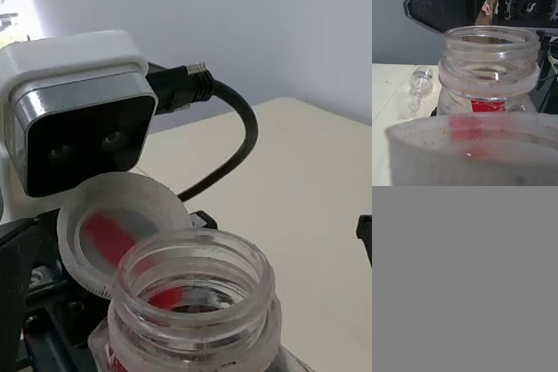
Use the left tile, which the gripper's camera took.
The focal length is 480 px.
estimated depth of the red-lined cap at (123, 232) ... 15 cm
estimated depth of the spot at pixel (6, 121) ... 14 cm
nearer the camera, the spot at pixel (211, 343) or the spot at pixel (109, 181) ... the spot at pixel (211, 343)
